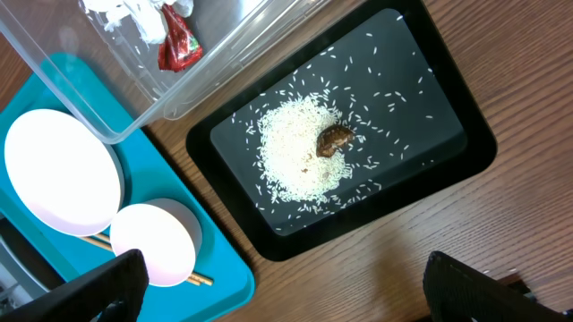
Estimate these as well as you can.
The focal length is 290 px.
Looking down the gripper's axis, how far ahead of the tips is the black tray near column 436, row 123? In millimetres, please. Answer in JSON.
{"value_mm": 216}
In order to align with the black tray, should the arm translate left or right? Answer in JSON.
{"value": "right"}
